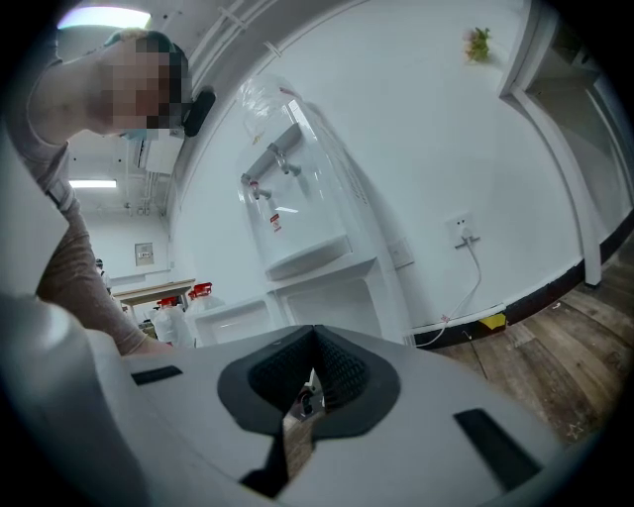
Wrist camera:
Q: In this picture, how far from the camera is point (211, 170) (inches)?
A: ~48.9 inches
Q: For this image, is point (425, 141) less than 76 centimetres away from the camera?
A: yes
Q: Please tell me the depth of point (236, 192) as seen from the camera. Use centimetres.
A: ~95.0 centimetres
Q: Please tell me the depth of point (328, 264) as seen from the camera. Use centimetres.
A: ~27.1 centimetres
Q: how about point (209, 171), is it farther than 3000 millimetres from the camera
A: no
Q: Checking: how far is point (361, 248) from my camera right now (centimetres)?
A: ~24.5 centimetres
